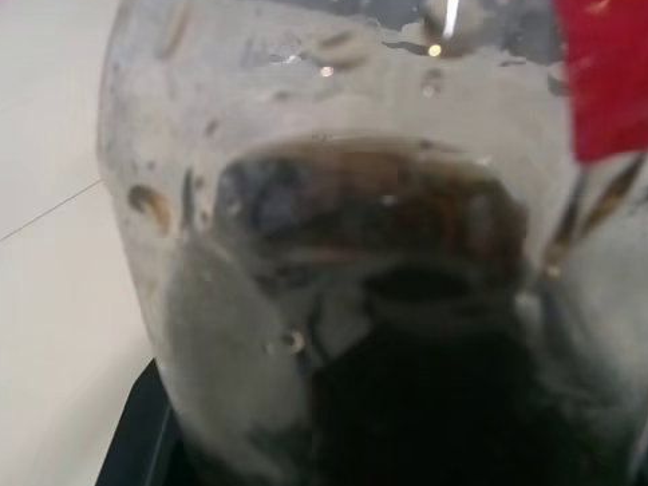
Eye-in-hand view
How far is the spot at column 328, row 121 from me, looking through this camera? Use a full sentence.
The spot at column 328, row 121 appears at a camera distance of 18.6 centimetres.
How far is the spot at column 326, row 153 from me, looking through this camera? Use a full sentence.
The spot at column 326, row 153 appears at a camera distance of 17.1 centimetres.
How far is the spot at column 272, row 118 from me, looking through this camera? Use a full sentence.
The spot at column 272, row 118 appears at a camera distance of 18.2 centimetres.
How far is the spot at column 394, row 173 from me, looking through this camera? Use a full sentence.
The spot at column 394, row 173 appears at a camera distance of 16.7 centimetres.
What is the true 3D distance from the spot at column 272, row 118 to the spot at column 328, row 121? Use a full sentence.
The distance separating the spot at column 272, row 118 and the spot at column 328, row 121 is roughly 2.0 centimetres.
